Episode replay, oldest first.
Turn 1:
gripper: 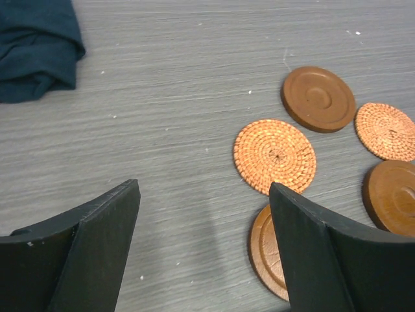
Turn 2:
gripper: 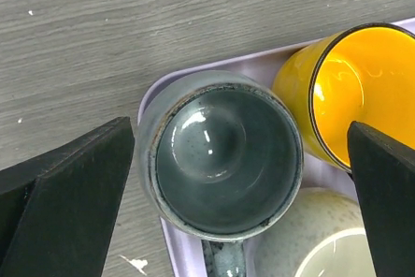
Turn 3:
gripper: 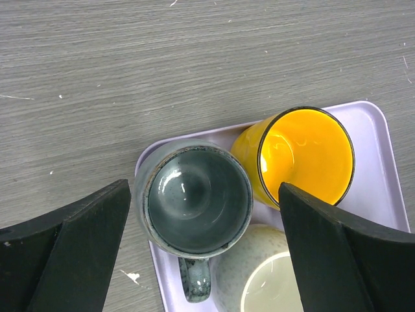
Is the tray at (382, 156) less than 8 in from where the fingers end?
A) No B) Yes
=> A
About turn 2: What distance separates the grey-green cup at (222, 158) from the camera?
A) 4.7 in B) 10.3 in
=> B
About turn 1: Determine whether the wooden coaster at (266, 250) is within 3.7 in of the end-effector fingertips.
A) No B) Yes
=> A
